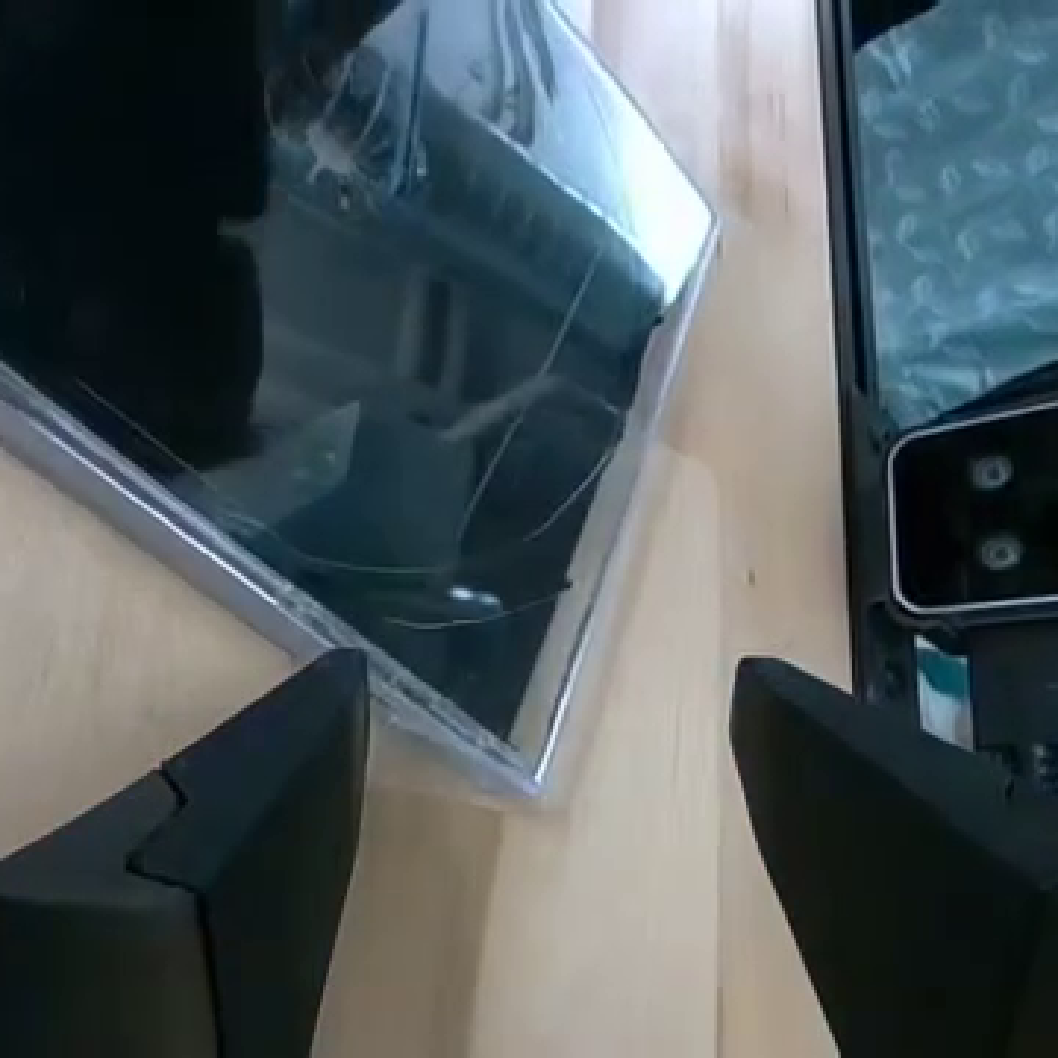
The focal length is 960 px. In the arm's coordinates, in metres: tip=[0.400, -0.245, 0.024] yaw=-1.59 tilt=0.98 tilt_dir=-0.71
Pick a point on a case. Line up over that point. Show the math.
Case: pixel (521, 733)
Where the gripper would land: (486, 717)
Offset right in the picture ≈ 0.007 m
Offset up in the picture ≈ -0.001 m
Picture right, in the arm's axes = (cos(yaw), sin(yaw)) = (cos(-1.59), sin(-1.59)) = (-0.019, -1.000)
Picture up, in the arm's axes = (-sin(yaw), cos(yaw)) = (1.000, -0.019)
Move = offset right · picture right + offset up · picture up = 0.007 · (-0.019, -1.000) + (-0.001) · (1.000, -0.019) = (-0.001, -0.007) m
Goal = tip + move = (0.400, -0.245) + (-0.001, -0.007) = (0.399, -0.252) m
Distance to move = √((-0.001)² + (-0.007)²) = 0.007 m
Lined up before moving (within 0.02 m)? 0.007 < 0.02, so yes
